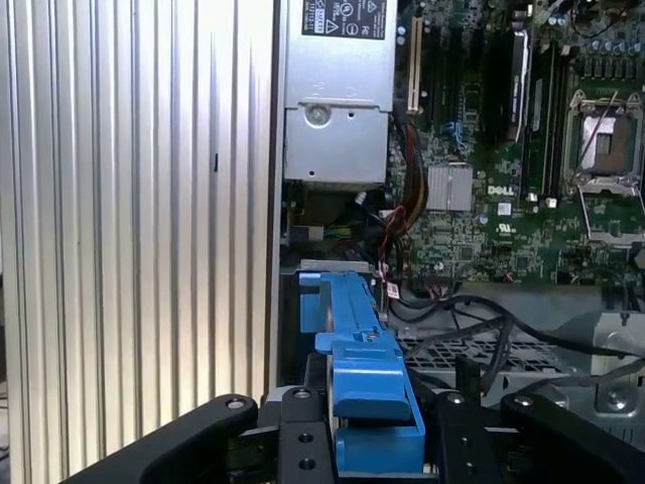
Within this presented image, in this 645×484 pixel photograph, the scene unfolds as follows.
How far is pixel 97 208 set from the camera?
439mm

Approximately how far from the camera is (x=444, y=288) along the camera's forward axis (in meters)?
0.420

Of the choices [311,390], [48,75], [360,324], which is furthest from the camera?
[48,75]

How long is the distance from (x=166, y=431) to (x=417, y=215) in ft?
0.948

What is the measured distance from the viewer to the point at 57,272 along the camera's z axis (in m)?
0.446

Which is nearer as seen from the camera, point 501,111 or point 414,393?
point 414,393

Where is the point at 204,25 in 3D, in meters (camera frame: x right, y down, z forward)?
(-0.123, -0.230, 0.410)

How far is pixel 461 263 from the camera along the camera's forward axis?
415 mm

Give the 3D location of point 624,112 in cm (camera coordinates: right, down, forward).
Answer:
(30.8, -13.8, 40.3)

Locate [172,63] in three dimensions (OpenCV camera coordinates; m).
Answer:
(-0.155, -0.192, 0.411)

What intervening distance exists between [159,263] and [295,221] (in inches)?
8.24

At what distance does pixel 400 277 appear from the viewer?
419 mm

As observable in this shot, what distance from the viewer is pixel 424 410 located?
0.115 m

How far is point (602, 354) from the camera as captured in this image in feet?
1.078

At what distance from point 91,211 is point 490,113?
1.414 ft

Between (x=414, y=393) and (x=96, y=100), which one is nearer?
(x=414, y=393)

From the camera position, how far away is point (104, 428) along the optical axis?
1.454 ft

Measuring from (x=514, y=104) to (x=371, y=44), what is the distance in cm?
15.1

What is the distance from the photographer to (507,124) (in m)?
0.333

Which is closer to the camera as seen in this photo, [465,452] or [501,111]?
[465,452]

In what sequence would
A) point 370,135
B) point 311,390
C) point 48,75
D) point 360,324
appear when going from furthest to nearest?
1. point 48,75
2. point 370,135
3. point 360,324
4. point 311,390

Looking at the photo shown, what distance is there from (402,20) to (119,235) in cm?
37.0

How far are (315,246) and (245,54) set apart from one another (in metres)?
0.239
